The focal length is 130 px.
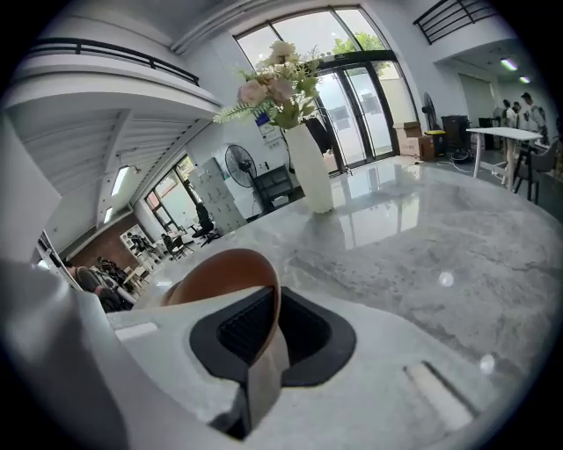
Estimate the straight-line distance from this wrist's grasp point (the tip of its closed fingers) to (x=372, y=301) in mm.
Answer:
123

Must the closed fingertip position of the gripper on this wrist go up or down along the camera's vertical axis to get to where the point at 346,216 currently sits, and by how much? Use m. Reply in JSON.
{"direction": "up", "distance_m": 0.064}

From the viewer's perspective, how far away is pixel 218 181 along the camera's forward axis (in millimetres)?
2770

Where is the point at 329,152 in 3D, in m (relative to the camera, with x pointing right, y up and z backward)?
(1.196, 1.620, -2.811)

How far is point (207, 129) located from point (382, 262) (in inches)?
149.05

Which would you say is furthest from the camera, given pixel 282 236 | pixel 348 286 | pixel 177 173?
pixel 177 173

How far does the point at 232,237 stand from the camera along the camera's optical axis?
1.483ft

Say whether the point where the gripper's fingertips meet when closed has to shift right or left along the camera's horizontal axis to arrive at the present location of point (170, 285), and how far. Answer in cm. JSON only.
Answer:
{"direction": "left", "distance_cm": 35.3}

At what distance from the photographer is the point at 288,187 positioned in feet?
9.411

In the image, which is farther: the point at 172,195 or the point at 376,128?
the point at 172,195

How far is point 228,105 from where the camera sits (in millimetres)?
2285

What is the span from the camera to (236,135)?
2.607m

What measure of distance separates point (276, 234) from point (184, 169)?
14.730 ft

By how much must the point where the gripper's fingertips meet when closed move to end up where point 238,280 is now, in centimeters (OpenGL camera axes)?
(-3.6, -1.2, -2.8)

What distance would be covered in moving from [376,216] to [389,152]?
12.515 feet

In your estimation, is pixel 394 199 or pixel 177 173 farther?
pixel 177 173

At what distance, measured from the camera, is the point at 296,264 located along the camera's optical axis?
0.748ft

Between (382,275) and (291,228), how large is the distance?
228 mm

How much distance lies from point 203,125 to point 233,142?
0.885m

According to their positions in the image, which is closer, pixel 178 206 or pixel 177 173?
pixel 177 173

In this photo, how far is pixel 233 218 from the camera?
3.180 meters

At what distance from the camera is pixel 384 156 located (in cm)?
256.9

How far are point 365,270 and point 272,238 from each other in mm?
228

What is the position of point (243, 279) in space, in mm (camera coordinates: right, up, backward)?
(-38, -62, -133)

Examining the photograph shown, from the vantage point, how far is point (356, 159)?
278.6 centimetres

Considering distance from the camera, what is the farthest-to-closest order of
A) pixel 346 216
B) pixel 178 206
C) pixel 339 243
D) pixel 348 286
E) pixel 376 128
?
pixel 178 206 > pixel 376 128 > pixel 346 216 > pixel 339 243 > pixel 348 286

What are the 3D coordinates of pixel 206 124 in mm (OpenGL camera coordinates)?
(-1669, 2248, -2450)
